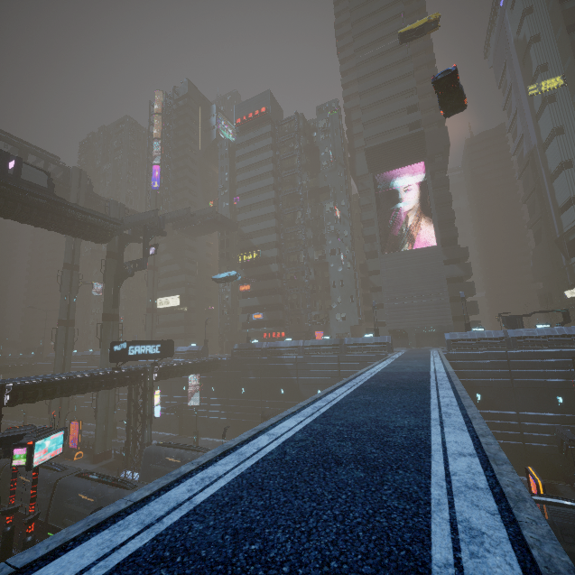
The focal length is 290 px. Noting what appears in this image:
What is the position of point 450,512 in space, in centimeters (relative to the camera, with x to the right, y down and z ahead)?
(190, 261, 337)

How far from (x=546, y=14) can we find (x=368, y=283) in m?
55.3

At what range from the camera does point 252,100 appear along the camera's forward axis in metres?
63.4

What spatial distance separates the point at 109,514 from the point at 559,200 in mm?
67680

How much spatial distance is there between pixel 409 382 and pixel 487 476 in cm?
886

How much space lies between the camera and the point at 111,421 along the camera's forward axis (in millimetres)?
38967

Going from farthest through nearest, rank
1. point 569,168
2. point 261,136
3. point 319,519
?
point 261,136
point 569,168
point 319,519

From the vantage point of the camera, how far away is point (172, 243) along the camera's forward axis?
2795 inches

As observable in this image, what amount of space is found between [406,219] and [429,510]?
227 ft

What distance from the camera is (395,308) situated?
45.8 meters

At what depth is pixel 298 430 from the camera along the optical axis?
673 centimetres

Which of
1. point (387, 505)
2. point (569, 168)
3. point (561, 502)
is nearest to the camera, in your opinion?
point (387, 505)

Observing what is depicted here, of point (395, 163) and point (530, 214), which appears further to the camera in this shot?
point (530, 214)

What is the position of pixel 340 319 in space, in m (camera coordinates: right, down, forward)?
(9.40, 5.71, 51.06)

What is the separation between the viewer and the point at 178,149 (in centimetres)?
7612

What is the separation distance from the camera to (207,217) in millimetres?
57596

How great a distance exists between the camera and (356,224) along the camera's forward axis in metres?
64.6

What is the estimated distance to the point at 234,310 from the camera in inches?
2390

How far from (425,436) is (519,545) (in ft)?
10.3

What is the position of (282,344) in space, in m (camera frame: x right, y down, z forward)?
(-0.80, 8.28, 42.20)

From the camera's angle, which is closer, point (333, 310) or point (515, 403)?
point (515, 403)

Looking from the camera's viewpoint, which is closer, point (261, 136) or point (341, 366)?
point (341, 366)

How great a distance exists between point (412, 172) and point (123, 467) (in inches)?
2848
